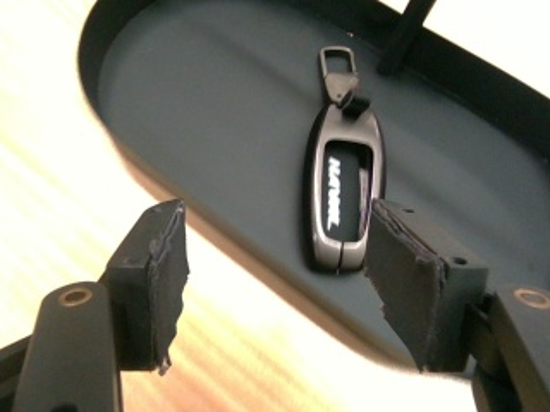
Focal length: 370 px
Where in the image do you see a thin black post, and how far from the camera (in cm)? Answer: (406, 33), 20.4 centimetres
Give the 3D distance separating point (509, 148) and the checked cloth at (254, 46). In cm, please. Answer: No checked cloth visible
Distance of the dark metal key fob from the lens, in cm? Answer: 19.4
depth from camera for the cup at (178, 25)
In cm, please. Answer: Not visible
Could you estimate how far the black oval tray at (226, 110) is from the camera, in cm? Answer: 21.6
